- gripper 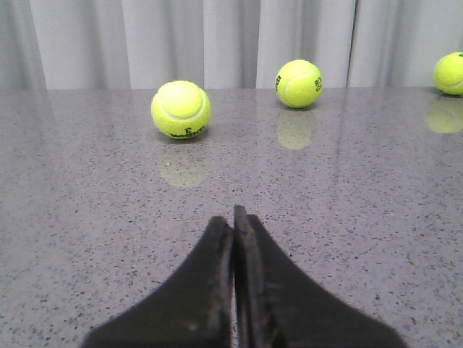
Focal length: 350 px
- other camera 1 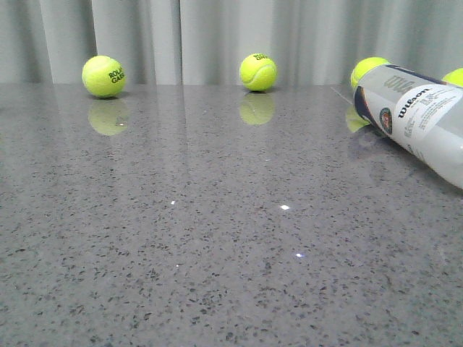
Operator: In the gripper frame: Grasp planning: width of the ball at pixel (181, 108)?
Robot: ~0.07m
